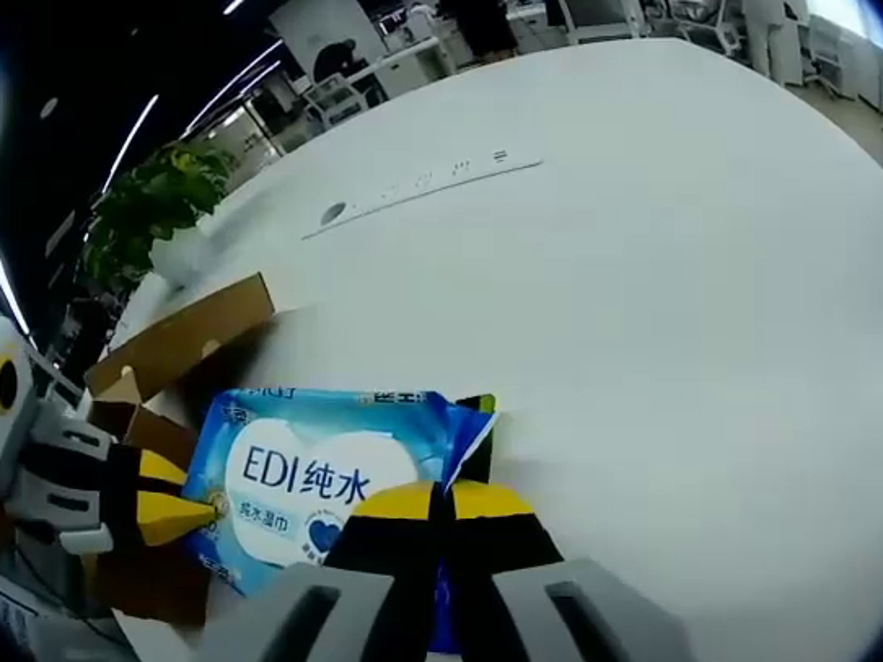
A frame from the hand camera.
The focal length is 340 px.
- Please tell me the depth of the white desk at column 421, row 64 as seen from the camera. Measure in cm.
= 222.6
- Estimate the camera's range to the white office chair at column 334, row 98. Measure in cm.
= 253.7
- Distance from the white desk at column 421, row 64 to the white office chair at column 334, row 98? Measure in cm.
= 87.6
